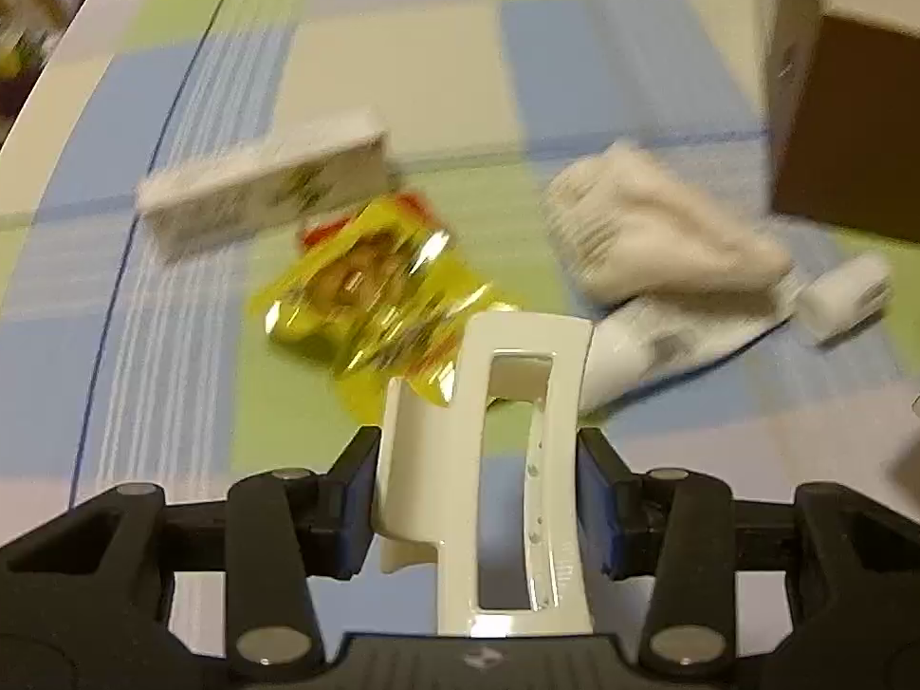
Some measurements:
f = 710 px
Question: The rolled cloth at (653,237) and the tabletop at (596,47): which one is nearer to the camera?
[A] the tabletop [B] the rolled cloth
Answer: B

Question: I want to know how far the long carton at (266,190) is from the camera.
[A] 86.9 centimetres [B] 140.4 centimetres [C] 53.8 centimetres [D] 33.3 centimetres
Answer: D

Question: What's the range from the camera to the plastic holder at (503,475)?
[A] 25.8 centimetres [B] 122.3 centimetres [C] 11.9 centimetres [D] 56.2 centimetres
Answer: A

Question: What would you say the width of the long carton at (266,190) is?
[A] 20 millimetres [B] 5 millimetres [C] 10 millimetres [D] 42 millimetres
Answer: D

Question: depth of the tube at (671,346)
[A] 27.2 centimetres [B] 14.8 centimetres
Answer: A

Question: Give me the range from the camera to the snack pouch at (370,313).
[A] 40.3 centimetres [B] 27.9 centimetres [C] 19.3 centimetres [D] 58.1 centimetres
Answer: B

